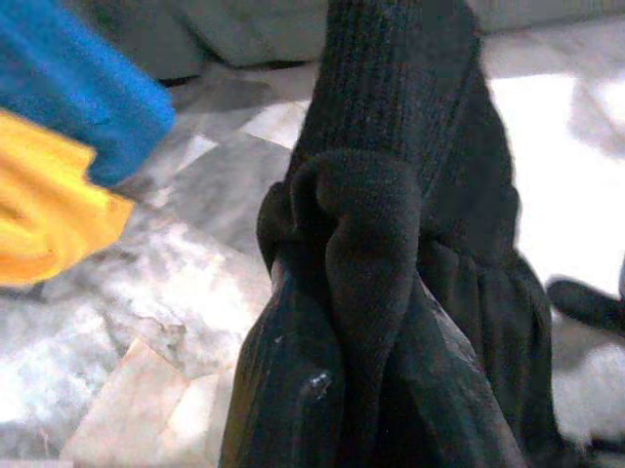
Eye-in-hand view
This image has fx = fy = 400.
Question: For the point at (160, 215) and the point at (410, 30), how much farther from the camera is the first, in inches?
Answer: 38.3

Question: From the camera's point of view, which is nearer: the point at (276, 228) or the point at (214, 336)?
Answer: point at (276, 228)

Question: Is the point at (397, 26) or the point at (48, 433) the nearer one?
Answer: point at (397, 26)

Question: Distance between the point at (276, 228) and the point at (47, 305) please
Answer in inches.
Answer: 47.4

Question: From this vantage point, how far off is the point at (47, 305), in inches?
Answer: 41.2

